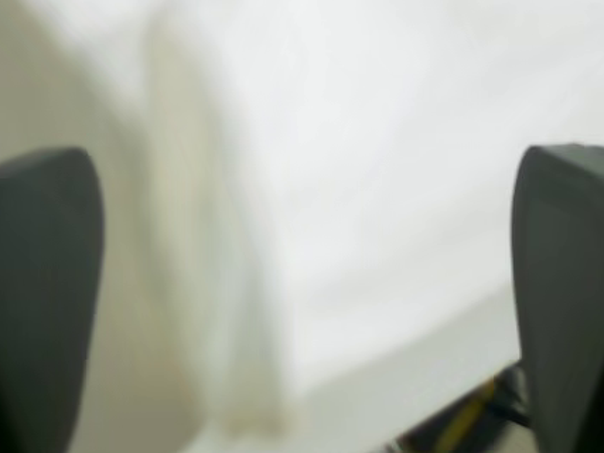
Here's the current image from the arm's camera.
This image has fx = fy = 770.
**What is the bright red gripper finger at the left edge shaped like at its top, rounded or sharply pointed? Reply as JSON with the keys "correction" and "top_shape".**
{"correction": "The finger at the left edge is dark grey, not bright red.", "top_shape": "rounded"}

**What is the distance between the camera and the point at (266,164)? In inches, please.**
8.3 in

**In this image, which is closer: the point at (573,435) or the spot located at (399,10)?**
The point at (573,435)

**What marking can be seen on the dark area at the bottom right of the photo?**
A yellow stripe

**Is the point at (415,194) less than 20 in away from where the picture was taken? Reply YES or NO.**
YES

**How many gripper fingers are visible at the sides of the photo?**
Two

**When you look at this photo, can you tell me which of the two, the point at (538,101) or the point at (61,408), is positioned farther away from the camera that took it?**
The point at (538,101)

